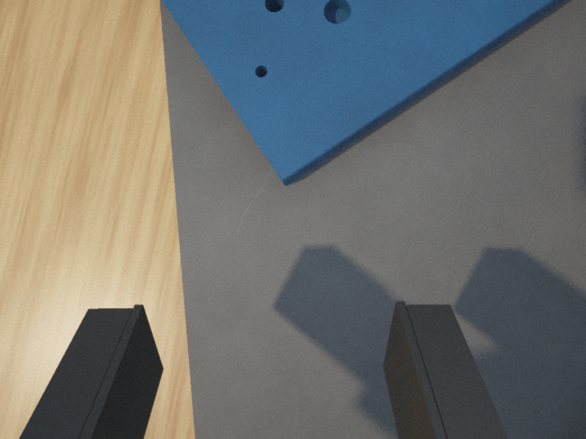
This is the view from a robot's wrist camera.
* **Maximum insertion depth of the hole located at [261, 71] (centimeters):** 0.7
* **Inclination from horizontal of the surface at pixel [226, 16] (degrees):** 0
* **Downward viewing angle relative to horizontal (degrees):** 82
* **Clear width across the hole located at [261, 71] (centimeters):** 0.4
